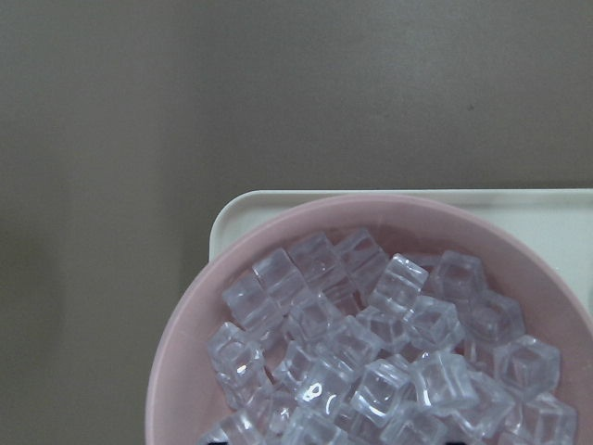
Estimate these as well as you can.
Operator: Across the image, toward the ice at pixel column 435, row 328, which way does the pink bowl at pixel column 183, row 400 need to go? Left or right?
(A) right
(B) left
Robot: A
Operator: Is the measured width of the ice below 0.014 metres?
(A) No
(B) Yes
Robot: A
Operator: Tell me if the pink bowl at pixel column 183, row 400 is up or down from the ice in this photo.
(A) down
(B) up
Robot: A
